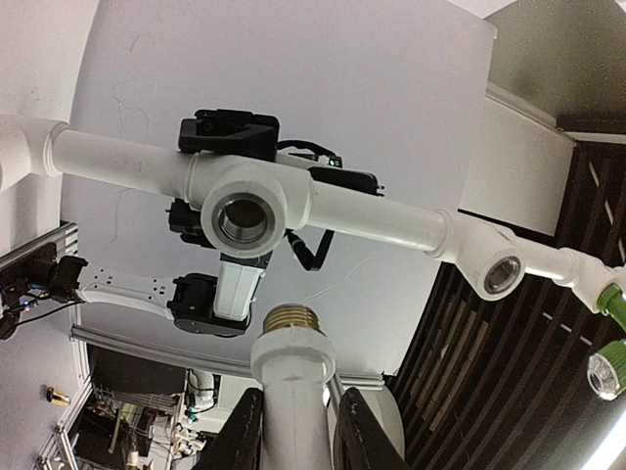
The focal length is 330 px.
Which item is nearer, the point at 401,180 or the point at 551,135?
the point at 401,180

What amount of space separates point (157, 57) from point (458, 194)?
786 mm

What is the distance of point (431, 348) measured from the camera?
2505mm

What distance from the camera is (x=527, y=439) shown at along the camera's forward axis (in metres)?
1.283

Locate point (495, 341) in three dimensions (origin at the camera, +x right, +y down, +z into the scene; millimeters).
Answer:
(1222, 718, 1818)

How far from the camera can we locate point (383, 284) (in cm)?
82.2

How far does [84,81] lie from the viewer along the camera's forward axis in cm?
59.4

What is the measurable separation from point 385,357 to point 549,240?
131.3 cm

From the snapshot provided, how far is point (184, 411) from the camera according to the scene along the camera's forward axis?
268.2cm

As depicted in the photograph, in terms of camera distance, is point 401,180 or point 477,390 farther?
point 477,390

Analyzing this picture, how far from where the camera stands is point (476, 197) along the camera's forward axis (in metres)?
1.352

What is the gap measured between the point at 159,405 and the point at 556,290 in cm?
316.8

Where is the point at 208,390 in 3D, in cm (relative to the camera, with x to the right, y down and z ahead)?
(-62.4, 104.5, 193.5)

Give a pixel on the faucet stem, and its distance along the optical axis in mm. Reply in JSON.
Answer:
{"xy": [291, 391], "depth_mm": 84}

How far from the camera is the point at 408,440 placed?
2.392 metres

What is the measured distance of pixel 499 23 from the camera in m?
0.820

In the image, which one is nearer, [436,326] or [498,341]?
[498,341]

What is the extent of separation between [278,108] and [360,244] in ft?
1.197
